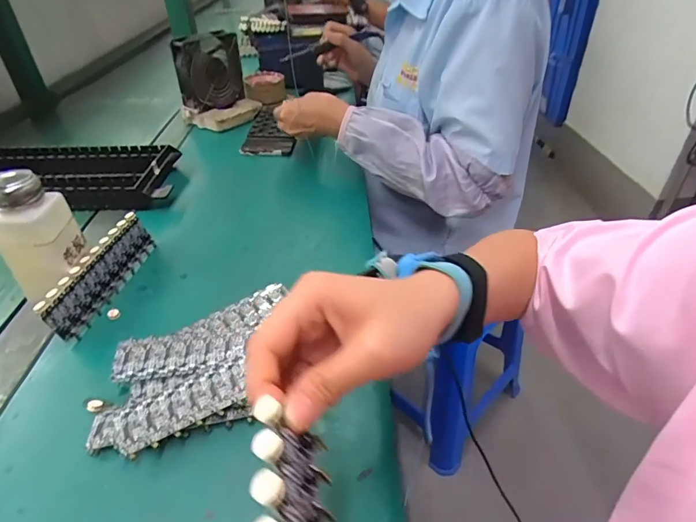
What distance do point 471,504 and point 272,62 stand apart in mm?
1065

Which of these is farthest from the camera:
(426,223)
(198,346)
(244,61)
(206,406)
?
(244,61)

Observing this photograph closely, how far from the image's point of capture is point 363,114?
0.550m

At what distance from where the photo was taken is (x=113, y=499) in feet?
0.923

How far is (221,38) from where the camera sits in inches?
29.51

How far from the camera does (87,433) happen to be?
313 mm

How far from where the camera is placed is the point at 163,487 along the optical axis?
0.942ft

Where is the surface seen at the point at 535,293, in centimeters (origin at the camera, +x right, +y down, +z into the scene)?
(14.7, 2.6, 32.9)

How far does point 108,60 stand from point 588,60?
2.373m

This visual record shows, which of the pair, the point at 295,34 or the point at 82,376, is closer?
the point at 82,376

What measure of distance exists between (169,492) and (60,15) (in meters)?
1.708

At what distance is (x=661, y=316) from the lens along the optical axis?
23.5cm

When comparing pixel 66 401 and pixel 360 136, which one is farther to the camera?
pixel 360 136

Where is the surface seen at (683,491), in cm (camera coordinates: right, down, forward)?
(16.4, 11.3, 20.5)

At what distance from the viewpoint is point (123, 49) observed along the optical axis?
3.695ft

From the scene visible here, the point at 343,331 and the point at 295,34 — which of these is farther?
the point at 295,34

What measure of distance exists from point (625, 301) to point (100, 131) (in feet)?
3.236

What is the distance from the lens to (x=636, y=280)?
0.832ft

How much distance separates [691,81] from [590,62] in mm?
484

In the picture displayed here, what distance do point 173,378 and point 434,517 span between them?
0.862 m

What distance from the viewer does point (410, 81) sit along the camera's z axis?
581mm

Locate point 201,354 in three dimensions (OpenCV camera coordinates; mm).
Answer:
(-120, 76, 342)

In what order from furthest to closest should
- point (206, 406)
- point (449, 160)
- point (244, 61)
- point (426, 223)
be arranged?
1. point (244, 61)
2. point (426, 223)
3. point (449, 160)
4. point (206, 406)
